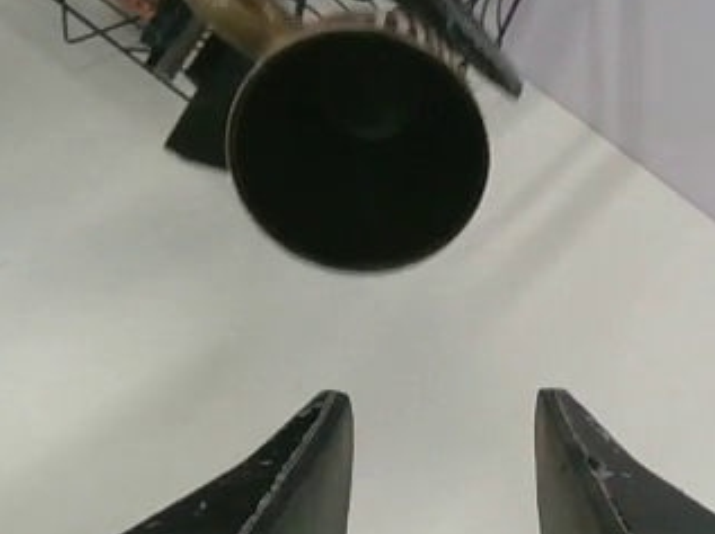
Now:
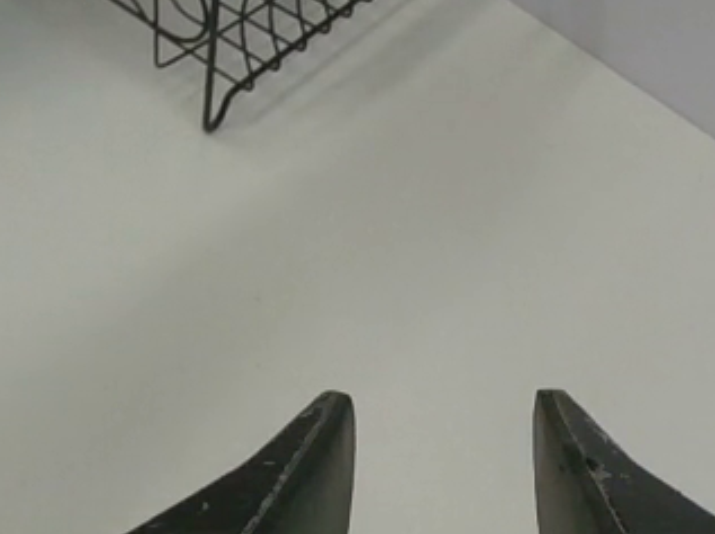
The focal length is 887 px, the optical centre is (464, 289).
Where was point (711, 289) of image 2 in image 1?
out of view
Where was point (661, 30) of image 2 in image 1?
[702, 140]
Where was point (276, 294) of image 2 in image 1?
[316, 384]
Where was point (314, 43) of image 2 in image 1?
hidden
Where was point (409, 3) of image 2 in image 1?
hidden
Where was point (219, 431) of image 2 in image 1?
hidden
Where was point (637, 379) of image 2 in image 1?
hidden
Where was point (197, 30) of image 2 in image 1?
hidden
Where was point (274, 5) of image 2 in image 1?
hidden
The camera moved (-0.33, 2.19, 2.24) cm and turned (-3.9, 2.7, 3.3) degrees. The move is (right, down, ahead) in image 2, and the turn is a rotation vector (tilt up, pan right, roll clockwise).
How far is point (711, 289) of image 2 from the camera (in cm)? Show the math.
In image 1: out of view, so can't triangulate
Depth by eye ≈ 56.4 cm
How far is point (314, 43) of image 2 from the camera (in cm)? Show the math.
In image 1: hidden, so can't triangulate
Depth by eye ≈ 58.7 cm
